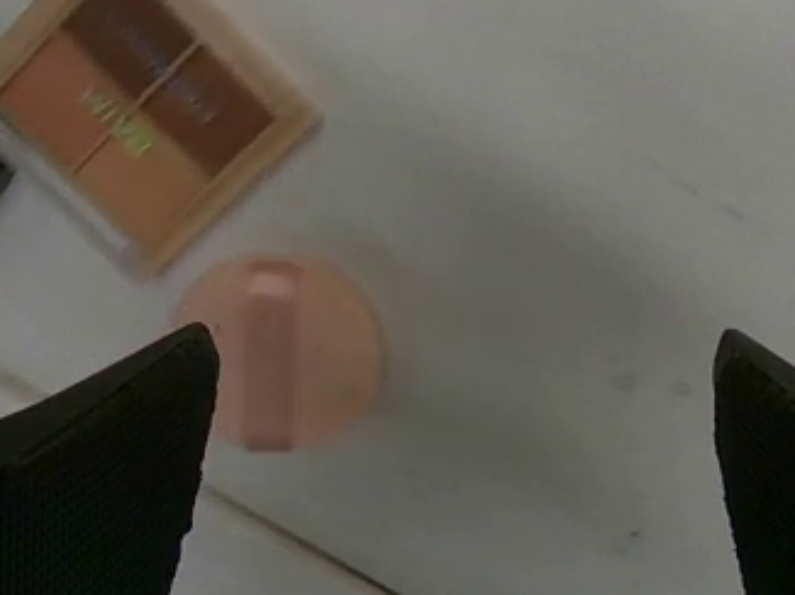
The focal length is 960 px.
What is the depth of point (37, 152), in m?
0.250
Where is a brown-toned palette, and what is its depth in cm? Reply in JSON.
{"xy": [130, 81], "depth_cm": 24.1}
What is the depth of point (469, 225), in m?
0.255
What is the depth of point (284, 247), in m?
0.260
